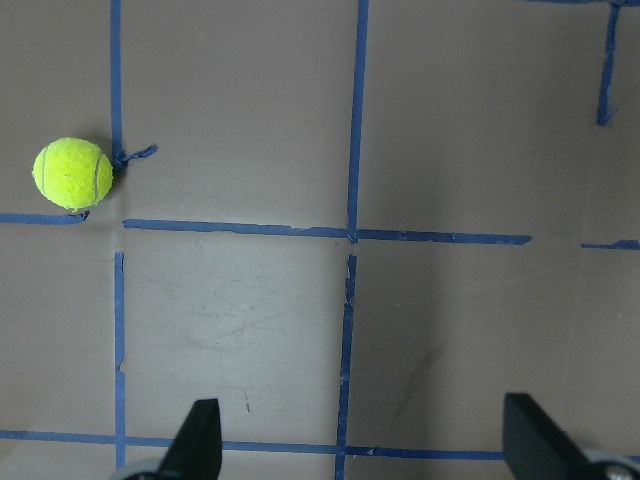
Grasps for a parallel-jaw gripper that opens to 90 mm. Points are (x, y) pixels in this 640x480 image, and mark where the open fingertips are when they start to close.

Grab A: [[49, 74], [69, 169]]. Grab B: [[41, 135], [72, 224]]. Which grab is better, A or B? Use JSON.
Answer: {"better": "B", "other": "finger_hits_object"}

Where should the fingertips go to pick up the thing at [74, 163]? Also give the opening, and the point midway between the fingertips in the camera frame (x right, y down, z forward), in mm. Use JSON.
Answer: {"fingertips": [[75, 128], [79, 218]], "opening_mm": 84, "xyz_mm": [-233, -62, 436]}

